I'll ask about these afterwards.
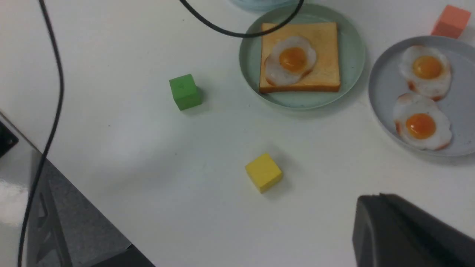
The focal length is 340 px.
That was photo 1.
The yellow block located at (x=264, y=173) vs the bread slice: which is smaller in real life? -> yellow block
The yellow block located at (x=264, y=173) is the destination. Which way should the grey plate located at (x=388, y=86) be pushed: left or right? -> left
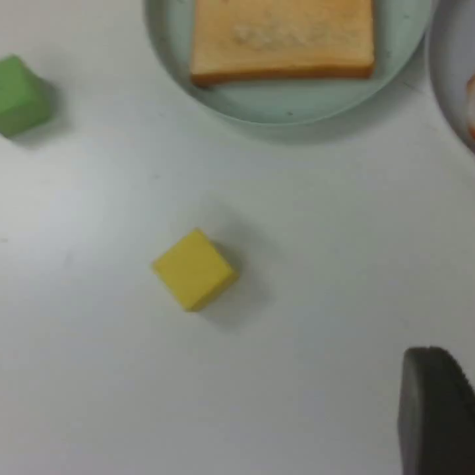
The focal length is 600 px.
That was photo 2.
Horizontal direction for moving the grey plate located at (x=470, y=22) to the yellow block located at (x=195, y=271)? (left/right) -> left
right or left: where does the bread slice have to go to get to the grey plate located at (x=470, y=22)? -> right
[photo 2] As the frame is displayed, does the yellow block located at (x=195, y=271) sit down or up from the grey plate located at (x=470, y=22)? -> down
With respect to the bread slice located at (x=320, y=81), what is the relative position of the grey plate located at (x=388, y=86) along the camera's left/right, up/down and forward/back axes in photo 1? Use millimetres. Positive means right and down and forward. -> (99, 6, 6)
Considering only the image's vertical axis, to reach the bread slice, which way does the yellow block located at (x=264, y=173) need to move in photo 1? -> up
